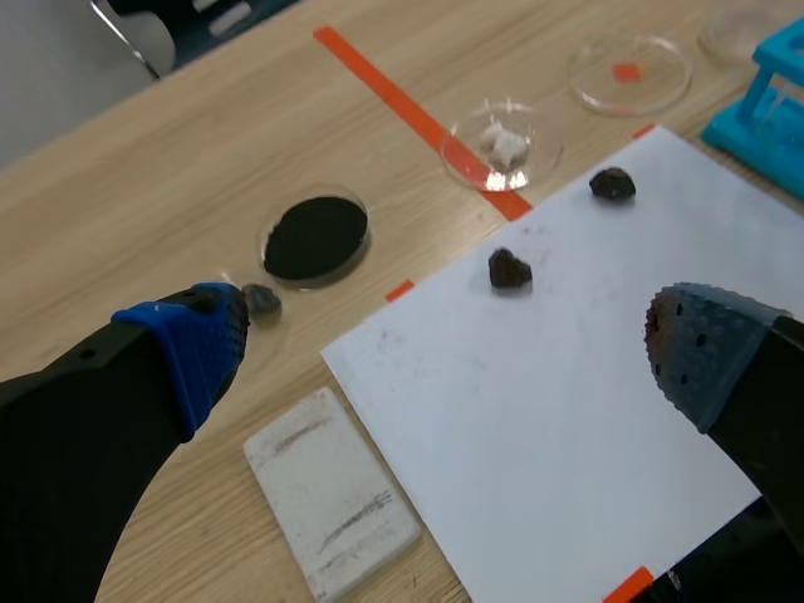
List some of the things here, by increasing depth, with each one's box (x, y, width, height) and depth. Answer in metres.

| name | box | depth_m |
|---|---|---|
| white paper sheet | [323, 128, 481, 475] | 0.288 |
| dark rock | [489, 247, 44, 42] | 0.308 |
| blue test tube rack | [702, 18, 102, 182] | 0.321 |
| dark rock | [589, 167, 47, 34] | 0.326 |
| dark rock | [241, 284, 40, 34] | 0.334 |
| clear petri dish | [210, 265, 85, 103] | 0.341 |
| orange tape strip | [314, 26, 217, 195] | 0.352 |
| black powder | [264, 196, 103, 84] | 0.371 |
| clear petri dish | [441, 99, 121, 93] | 0.384 |
| clear petri dish | [698, 5, 93, 58] | 0.387 |
| clear petri dish | [568, 34, 125, 83] | 0.395 |

